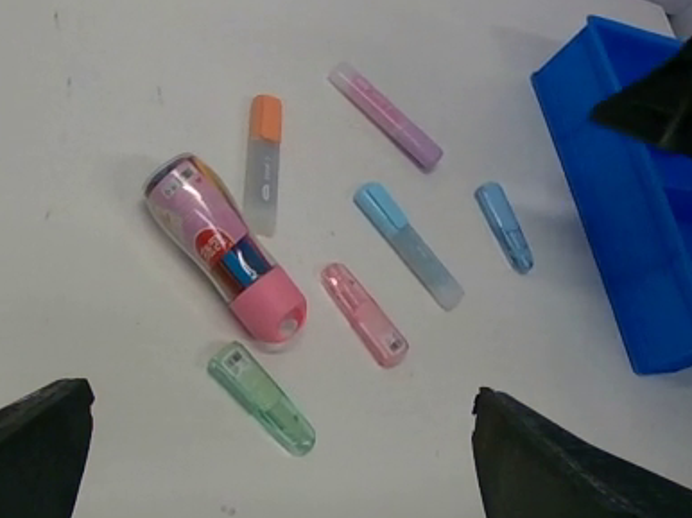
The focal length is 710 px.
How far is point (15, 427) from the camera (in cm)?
11.3
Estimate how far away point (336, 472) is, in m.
0.46
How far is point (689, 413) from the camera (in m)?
0.65
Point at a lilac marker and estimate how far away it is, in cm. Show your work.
Location: (345, 77)
Edge pixels: (336, 69), (436, 161)
Span in pixels = sqrt((436 - 336)**2 + (161 - 69)**2) = 136 px
True span ~ 11.5 cm
Distance from the camera = focal length * true span / span in pixels = 710 * 11.5 / 136 = 60.0 cm
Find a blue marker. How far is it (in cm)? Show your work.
Location: (495, 207)
Edge pixels: (484, 184), (527, 271)
Span in pixels = sqrt((527 - 484)**2 + (271 - 184)**2) = 97 px
True span ~ 8.5 cm
Distance from the camera = focal length * true span / span in pixels = 710 * 8.5 / 97 = 62.2 cm
